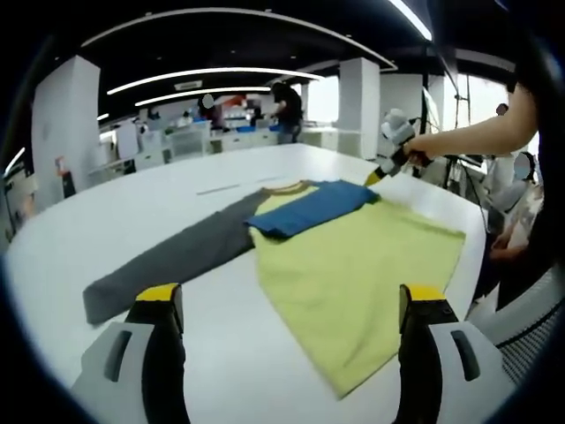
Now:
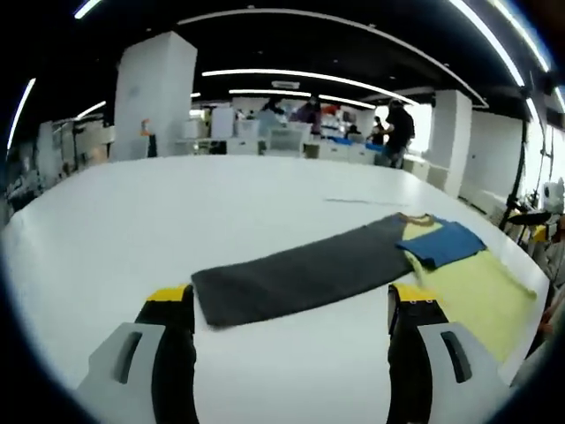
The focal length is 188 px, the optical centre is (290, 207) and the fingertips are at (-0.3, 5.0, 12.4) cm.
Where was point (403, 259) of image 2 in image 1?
[246, 235]
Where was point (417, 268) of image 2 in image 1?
[258, 241]
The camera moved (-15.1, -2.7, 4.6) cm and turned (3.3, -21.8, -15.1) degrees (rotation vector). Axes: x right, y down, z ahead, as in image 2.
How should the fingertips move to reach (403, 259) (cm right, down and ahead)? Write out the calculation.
Match in image 1: (246, 235)
Lens distortion: too large to triangulate
Estimated depth ≈ 26.1 cm
Right of the camera ≈ 18.7 cm
Down from the camera ≈ 8.5 cm
Offset = (right, down, depth) - fingertips = (18.7, 8.5, 26.1) - (-0.3, 5.0, 12.4) = (19.0, 3.5, 13.7) cm
Is that point where the fingertips would close? no
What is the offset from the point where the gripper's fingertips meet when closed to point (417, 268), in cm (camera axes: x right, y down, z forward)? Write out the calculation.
Match in image 1: (258, 241)
Lens distortion: too large to triangulate
Estimated depth ≈ 23.1 cm
Right of the camera ≈ 19.5 cm
Down from the camera ≈ 9.3 cm
Offset = (right, down, depth) - fingertips = (19.5, 9.3, 23.1) - (-0.3, 5.0, 12.4) = (19.8, 4.3, 10.7) cm
Is that point where the fingertips would close? no
